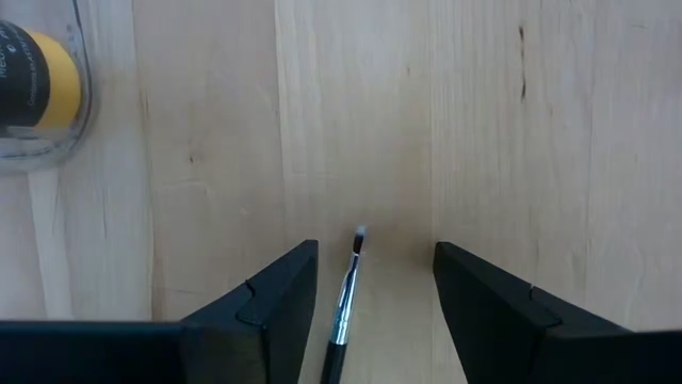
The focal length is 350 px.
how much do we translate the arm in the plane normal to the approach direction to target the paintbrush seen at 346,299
left: 0.009 m and down: 0.016 m
